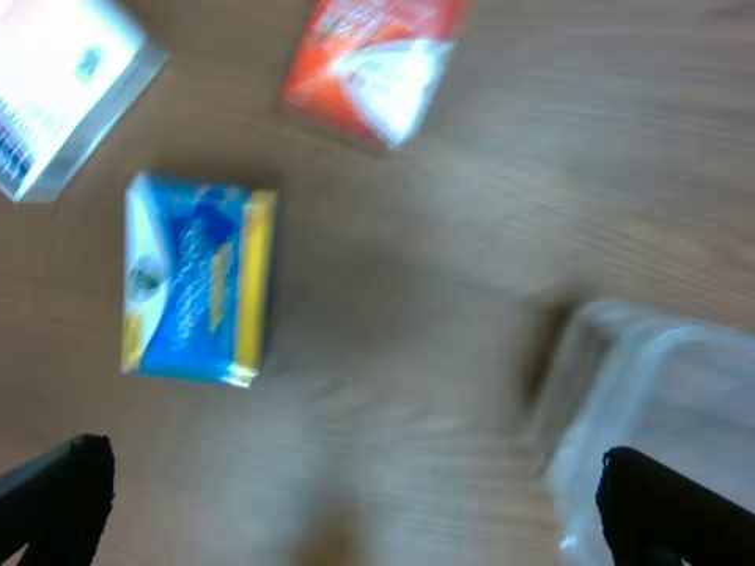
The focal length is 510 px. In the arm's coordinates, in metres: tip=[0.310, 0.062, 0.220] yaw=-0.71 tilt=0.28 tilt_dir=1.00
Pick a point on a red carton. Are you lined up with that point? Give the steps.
Red carton: pixel (378, 41)
Where the gripper would land: (368, 273)
Gap right in the image ≈ 0.005 m
Gap up in the image ≈ 0.127 m
Image right, in the arm's axes = (cos(yaw), sin(yaw)) = (cos(-0.71), sin(-0.71)) = (0.758, -0.652)
Image up, in the arm's axes = (-sin(yaw), cos(yaw)) = (0.652, 0.758)
Move = gap right × image right + gap up × image up = 0.005 × (0.758, -0.652) + 0.127 × (0.652, 0.758) = (0.087, 0.093) m
Target = tip + move = (0.310, 0.062) + (0.087, 0.093) = (0.397, 0.155) m
Distance to move = √(0.087² + 0.093²) = 0.127 m
Lined up (within 0.02 m)? 0.127 ≥ 0.02, so no
